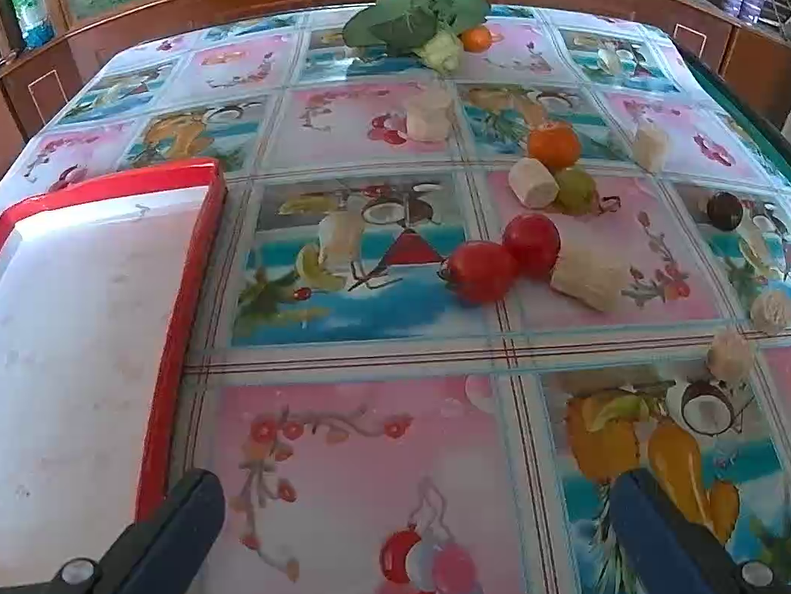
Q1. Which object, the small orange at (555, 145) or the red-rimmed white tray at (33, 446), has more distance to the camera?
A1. the small orange

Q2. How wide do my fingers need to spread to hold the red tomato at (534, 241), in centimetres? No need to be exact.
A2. 3 centimetres

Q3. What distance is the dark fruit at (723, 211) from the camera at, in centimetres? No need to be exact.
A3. 26 centimetres

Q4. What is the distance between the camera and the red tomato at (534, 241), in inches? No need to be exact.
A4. 9 inches

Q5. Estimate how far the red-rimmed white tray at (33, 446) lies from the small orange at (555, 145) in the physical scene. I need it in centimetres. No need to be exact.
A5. 35 centimetres

